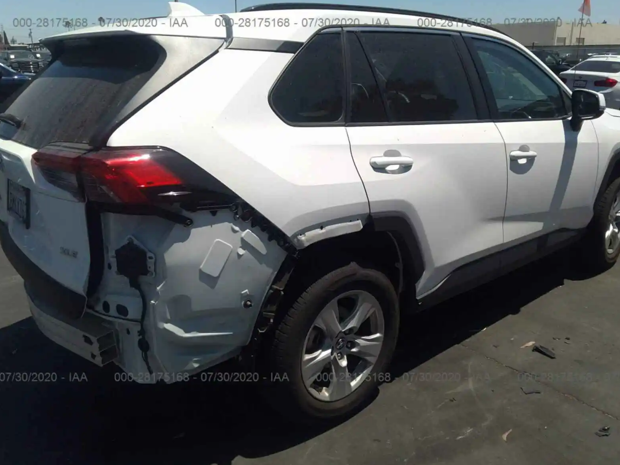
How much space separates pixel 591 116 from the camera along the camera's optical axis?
4.12 meters

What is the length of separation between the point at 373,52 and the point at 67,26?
6.08 m

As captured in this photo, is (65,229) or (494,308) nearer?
(65,229)

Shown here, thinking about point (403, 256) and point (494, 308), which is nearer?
point (403, 256)

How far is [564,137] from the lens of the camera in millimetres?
4012

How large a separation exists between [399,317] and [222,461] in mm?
1291

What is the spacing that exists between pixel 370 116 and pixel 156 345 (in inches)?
58.8

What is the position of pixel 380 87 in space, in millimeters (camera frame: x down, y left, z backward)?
(-747, -366, -2990)

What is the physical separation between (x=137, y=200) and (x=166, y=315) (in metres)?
0.47

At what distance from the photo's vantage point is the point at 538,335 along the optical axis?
12.9 ft

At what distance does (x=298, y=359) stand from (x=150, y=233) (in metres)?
0.93

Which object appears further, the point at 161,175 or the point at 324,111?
the point at 324,111

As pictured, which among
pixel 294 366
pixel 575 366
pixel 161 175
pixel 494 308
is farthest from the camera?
pixel 494 308

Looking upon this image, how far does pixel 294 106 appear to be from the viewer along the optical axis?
8.60 feet

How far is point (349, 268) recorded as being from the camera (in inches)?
109

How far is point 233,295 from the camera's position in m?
2.38

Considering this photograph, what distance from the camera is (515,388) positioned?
3.32 m

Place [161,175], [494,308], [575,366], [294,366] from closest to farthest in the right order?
[161,175]
[294,366]
[575,366]
[494,308]

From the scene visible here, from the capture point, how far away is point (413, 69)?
3208mm

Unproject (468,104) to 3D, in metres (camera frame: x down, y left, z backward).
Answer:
(-0.76, -0.93, -3.42)

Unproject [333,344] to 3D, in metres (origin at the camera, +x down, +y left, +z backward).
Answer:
(0.55, -0.12, -2.86)

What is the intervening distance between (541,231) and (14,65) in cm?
2302

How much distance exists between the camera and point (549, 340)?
152 inches
